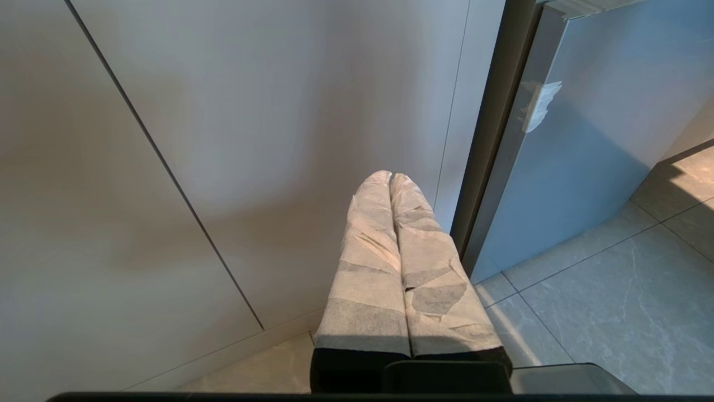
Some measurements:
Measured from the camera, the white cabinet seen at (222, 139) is 0.504 metres away.
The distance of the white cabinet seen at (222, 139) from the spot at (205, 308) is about 0.415 metres.
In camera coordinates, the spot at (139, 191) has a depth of 0.503 metres.
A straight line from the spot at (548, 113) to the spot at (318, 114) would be 0.403 metres long.
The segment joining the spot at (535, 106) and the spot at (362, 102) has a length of 0.296 metres.
